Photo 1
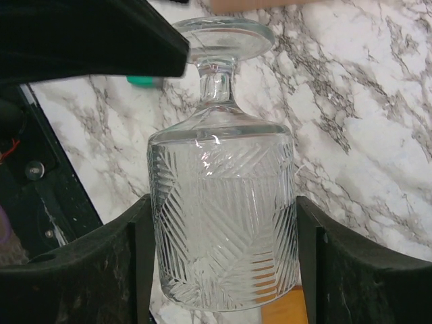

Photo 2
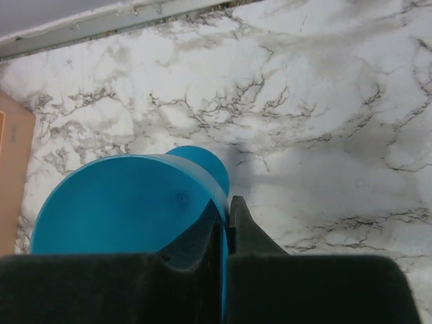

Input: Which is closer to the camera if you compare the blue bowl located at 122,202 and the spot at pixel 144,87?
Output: The blue bowl located at 122,202
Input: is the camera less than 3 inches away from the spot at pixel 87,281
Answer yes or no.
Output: Yes
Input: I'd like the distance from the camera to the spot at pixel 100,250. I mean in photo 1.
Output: ~3.2 inches
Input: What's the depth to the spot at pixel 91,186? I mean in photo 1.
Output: ~18.5 inches
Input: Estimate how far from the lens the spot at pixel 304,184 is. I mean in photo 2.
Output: ~10.4 inches
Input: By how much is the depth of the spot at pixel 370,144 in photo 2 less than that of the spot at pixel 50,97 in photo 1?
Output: 10.0 inches
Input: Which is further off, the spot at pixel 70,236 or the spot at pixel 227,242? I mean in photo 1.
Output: The spot at pixel 70,236
